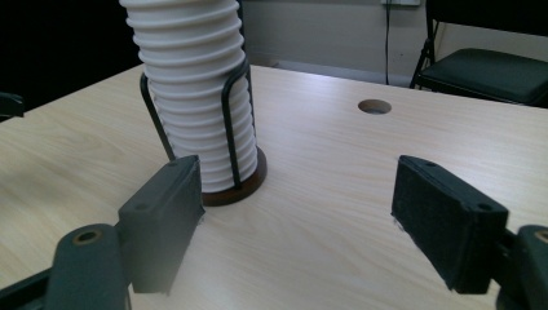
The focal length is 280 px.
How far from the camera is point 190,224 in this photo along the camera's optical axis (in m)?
0.09

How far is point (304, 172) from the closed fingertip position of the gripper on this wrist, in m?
0.21

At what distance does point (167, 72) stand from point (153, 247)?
0.576 feet

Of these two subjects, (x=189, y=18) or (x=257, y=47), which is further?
(x=257, y=47)

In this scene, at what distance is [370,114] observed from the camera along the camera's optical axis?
41.3cm

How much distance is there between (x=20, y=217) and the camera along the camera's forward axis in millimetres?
296

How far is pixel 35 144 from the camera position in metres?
0.41

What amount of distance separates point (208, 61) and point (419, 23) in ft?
4.83

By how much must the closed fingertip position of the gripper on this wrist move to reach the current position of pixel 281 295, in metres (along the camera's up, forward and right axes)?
(-0.099, 0.098, -0.003)

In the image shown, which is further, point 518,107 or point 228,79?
point 518,107

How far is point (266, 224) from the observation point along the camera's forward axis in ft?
0.87

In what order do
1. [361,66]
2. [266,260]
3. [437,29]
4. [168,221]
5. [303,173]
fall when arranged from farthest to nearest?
[361,66]
[437,29]
[303,173]
[266,260]
[168,221]

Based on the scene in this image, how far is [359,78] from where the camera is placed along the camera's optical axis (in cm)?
164.5

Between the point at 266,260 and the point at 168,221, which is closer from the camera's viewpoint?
the point at 168,221

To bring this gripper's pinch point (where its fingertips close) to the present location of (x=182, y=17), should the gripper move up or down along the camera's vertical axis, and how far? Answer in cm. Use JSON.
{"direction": "up", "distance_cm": 10.0}

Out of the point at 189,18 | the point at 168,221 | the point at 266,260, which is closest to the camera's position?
the point at 168,221

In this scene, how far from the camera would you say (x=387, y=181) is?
0.30 metres

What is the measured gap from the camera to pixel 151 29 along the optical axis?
0.20 meters

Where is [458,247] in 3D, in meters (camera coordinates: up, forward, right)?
(-0.023, 0.069, 0.045)

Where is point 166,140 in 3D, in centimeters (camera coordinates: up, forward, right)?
(1.4, 26.9, -10.3)

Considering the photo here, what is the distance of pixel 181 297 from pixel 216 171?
0.11 metres

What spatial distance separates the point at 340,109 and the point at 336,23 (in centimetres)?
132.8

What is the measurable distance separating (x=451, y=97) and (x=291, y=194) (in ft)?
1.06

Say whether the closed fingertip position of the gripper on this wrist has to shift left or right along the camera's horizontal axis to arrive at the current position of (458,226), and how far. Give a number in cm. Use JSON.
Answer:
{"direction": "right", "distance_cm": 3.6}

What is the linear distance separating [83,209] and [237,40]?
0.24 meters

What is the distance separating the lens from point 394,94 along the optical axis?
1.494 feet

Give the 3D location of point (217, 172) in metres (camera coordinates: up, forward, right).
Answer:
(-0.017, 0.271, -0.054)
